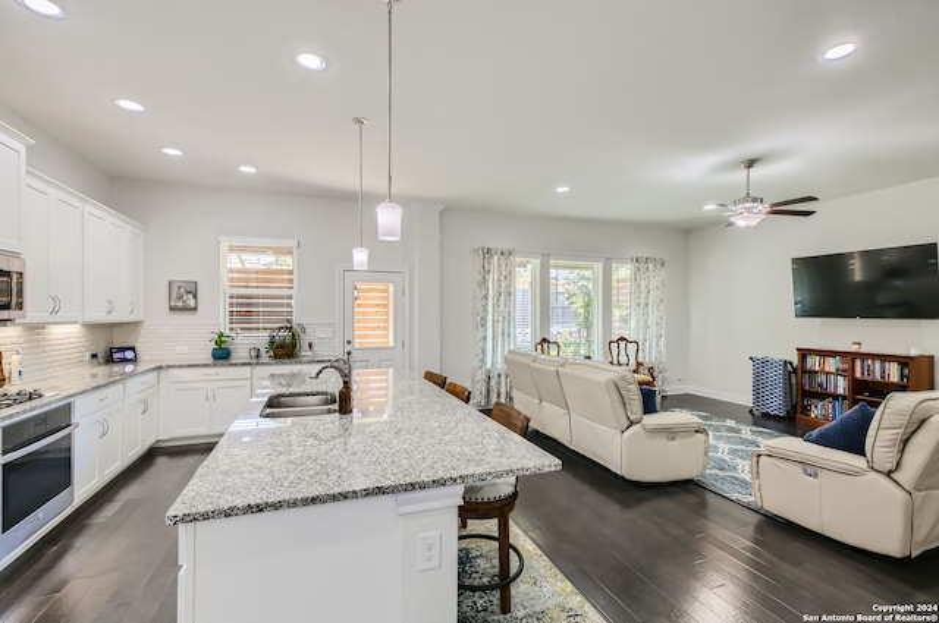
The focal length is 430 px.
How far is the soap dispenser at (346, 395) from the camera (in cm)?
233.4
